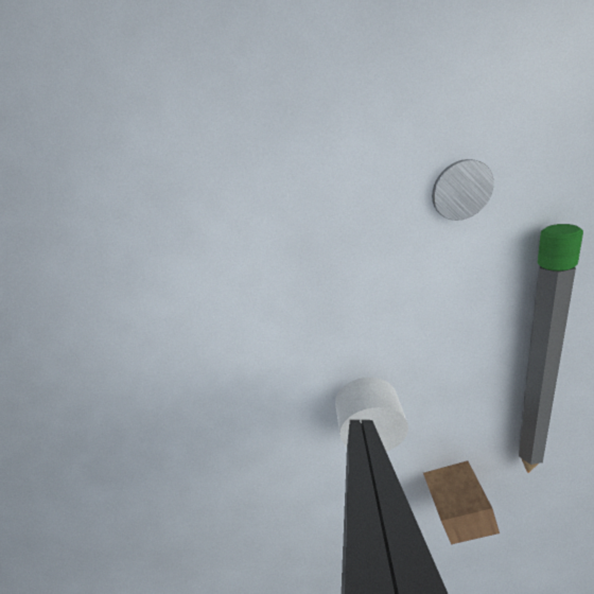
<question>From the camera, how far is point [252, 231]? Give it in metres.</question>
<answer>0.111m</answer>
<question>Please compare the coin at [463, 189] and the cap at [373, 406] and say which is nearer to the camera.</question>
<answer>the coin</answer>
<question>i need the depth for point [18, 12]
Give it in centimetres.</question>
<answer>8.3cm</answer>
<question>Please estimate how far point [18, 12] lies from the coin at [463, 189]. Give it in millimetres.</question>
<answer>129mm</answer>
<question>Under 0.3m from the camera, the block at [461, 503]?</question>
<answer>yes</answer>
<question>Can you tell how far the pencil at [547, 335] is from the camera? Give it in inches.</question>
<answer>4.8in</answer>
